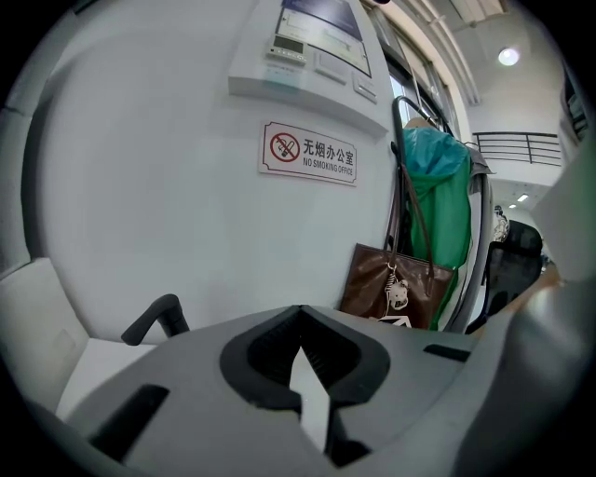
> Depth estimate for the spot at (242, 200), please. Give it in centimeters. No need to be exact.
Roughly 25 centimeters.
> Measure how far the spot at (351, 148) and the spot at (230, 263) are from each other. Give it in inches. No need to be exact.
Roughly 16 inches.
